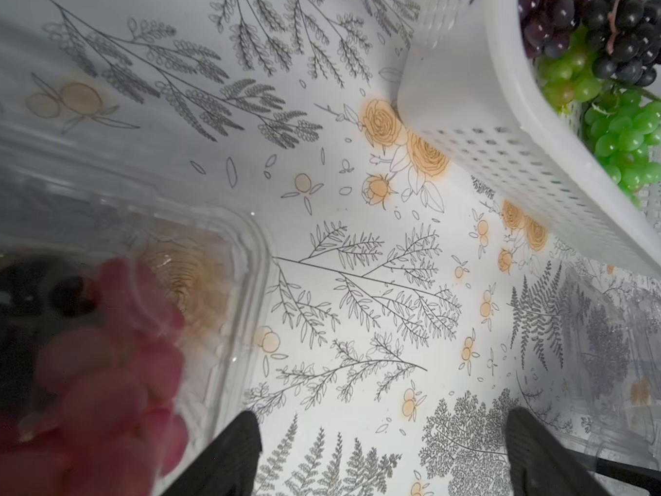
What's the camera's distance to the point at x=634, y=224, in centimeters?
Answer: 14.3
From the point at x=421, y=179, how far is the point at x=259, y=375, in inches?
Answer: 5.8
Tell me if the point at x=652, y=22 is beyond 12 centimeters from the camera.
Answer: yes
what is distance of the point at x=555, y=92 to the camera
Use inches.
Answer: 9.5
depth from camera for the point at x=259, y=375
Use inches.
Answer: 6.7
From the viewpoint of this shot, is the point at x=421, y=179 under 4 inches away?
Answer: no
